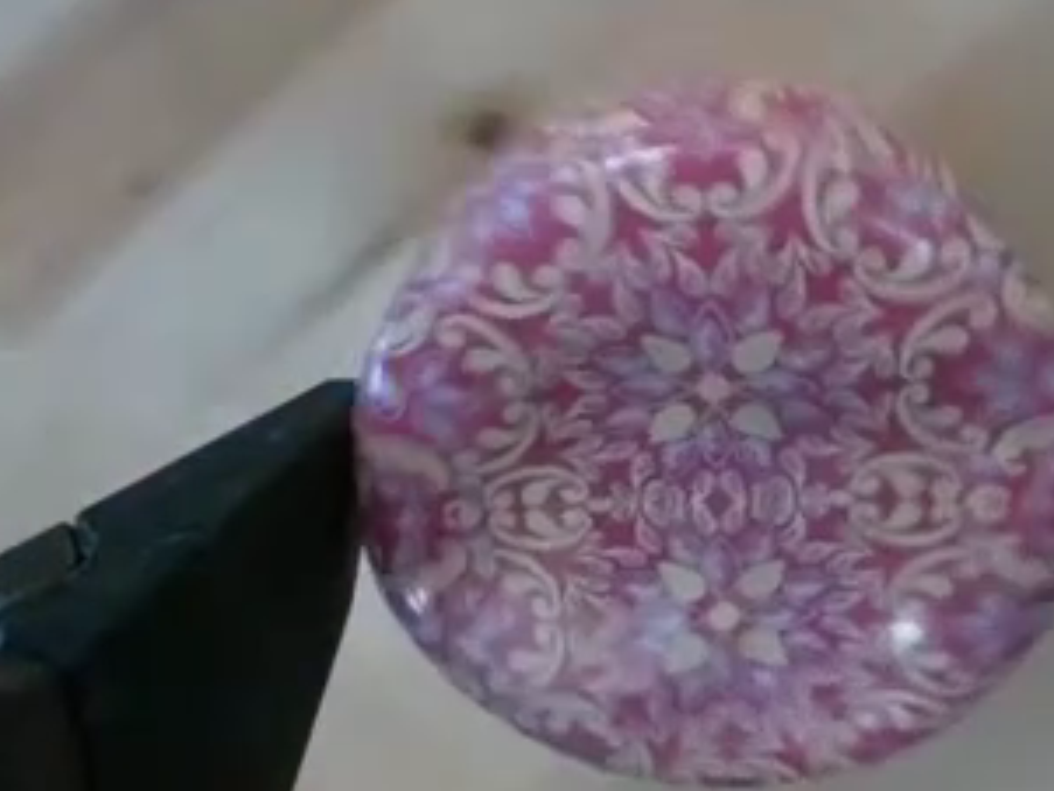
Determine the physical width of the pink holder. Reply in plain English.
A gripper closing on the pink holder needs an opening of about 5.7 cm.
